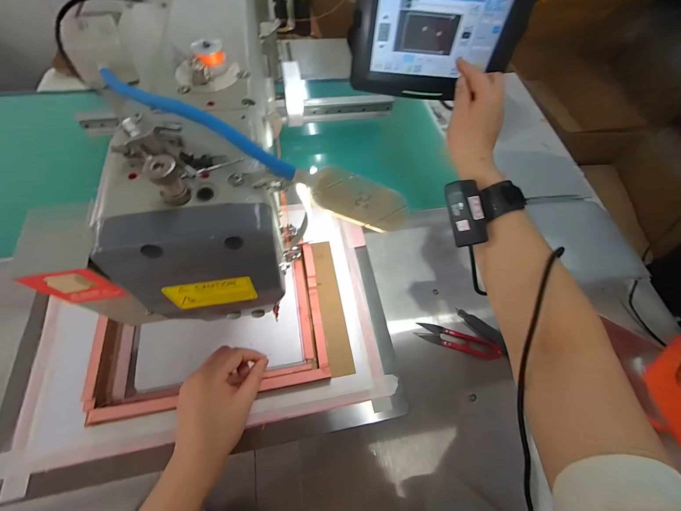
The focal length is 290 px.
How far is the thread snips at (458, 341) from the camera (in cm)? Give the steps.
Opposite edges: (417, 324), (502, 351)
Real span ≈ 12.5 cm
Span in the image = sqrt((502 - 417)^2 + (351 - 324)^2) = 89 px
Depth = focal length * real span / span in the image = 290 * 12.5 / 89 = 40.7 cm
